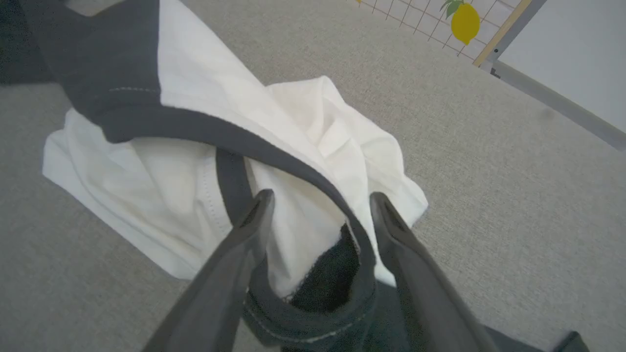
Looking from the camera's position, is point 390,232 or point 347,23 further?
point 347,23

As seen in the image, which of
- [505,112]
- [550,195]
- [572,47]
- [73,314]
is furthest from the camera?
[572,47]

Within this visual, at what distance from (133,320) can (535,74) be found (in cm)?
106.9

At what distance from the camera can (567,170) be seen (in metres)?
0.221

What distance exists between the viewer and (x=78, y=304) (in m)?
0.133

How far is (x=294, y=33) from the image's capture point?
24.9 cm

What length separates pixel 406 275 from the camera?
2.82 inches

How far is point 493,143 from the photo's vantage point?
0.219m

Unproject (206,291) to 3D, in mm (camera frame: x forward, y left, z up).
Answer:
(62, 28, -30)

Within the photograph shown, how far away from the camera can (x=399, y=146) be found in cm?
20.0

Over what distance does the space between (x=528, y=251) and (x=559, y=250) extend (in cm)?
3.1

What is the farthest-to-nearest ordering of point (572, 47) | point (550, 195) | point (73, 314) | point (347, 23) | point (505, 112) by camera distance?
point (572, 47) → point (347, 23) → point (505, 112) → point (550, 195) → point (73, 314)

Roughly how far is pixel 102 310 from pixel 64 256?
45mm

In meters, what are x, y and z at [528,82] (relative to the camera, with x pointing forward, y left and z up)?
(0.750, -0.699, 0.297)

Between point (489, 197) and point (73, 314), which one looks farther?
point (489, 197)

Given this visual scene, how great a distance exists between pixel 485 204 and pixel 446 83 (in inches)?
5.15

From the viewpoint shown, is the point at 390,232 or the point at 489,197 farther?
the point at 489,197

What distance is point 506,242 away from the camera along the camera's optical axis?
179 mm

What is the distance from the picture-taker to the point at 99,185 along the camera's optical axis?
147 mm

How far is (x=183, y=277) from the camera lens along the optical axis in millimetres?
145

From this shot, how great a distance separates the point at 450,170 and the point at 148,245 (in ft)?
0.742

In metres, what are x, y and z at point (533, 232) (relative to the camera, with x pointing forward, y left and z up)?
(0.186, -0.176, -0.046)

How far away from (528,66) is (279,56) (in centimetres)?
88.2
